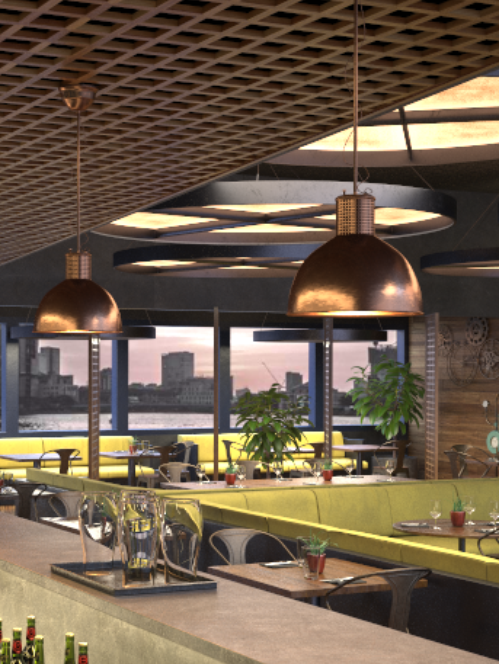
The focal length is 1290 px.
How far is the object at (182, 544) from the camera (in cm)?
314.4
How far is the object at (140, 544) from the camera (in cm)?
311.0
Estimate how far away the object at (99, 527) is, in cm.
331.8
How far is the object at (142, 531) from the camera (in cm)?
323.4
